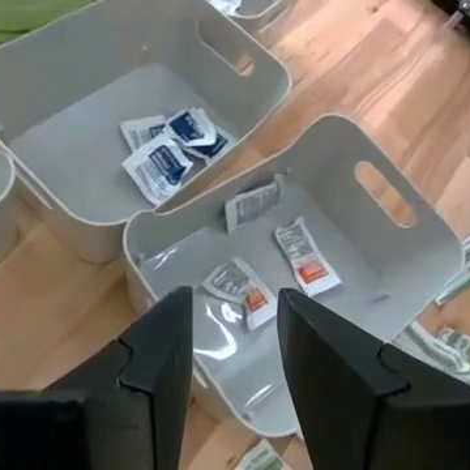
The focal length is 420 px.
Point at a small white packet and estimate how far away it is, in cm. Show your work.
Position in the image: (316, 276)
Edges: (287, 228), (324, 290)
Apparent span = sqrt((324 - 287)^2 + (290 - 228)^2) = 72 px
True span: about 5.7 cm
Distance = focal length * true span / apparent span = 420 * 5.7 / 72 = 33.2 cm
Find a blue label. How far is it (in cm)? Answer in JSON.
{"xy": [162, 157], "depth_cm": 32.9}
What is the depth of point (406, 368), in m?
0.065
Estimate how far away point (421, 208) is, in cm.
28.9
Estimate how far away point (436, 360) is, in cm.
32.0
